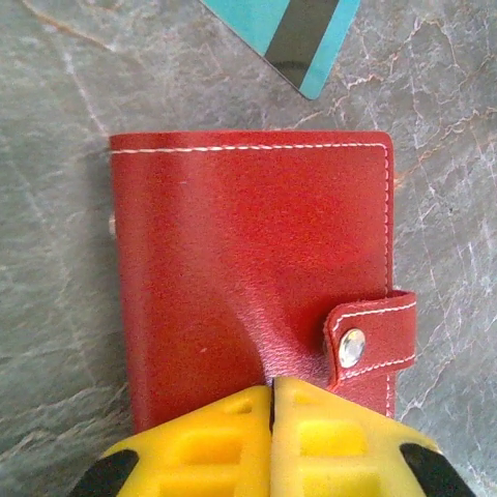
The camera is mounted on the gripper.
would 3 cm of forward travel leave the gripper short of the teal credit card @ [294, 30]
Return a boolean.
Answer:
true
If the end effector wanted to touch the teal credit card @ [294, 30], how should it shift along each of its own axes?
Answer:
Shift 0.4 cm right, 7.7 cm up and 4.4 cm forward.
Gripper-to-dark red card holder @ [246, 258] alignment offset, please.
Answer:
Adjust 0.6 cm left and 3.4 cm up.
